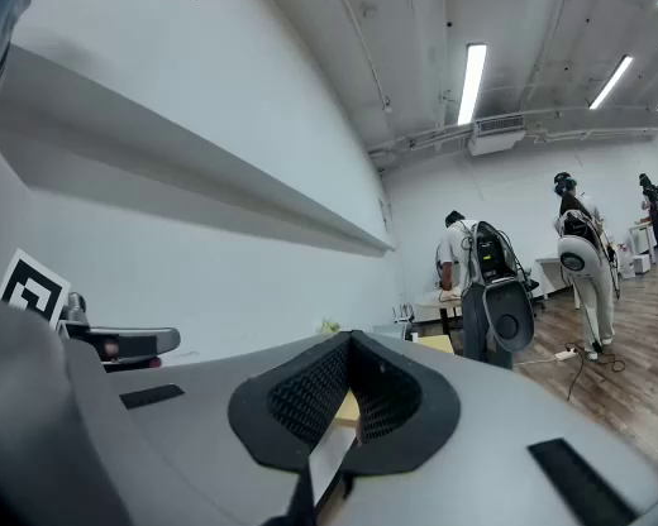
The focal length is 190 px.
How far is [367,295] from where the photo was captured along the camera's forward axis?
1.78m

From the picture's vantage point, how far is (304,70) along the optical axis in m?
0.94

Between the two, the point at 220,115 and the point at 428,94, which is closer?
the point at 220,115

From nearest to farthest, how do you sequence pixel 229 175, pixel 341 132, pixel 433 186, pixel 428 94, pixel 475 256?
pixel 229 175 < pixel 475 256 < pixel 341 132 < pixel 428 94 < pixel 433 186

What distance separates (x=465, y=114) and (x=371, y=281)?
7.903 ft

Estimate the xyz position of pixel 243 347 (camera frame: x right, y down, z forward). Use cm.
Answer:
(-26.9, 26.7, 56.8)

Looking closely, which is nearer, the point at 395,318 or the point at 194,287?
the point at 194,287

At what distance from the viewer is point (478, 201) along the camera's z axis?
8.745ft

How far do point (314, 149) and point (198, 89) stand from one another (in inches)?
25.78

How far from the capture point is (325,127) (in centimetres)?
112.3

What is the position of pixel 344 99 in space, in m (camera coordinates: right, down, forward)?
(0.145, -1.872, 1.724)

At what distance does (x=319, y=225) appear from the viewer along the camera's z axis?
1.15m

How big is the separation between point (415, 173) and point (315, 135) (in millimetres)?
3014

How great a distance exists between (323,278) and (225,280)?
61.6 centimetres

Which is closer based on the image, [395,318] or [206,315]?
[206,315]

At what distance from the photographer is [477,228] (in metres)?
1.04

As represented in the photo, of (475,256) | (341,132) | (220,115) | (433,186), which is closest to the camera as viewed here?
(220,115)

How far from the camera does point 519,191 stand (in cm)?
228.7

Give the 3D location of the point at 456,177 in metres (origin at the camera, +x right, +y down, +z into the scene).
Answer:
(2.326, -1.535, 2.834)

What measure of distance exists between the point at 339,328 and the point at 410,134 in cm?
282.6

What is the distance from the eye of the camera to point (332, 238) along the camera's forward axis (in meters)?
1.30

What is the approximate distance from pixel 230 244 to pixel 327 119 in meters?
1.19

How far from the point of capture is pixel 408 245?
3.27m
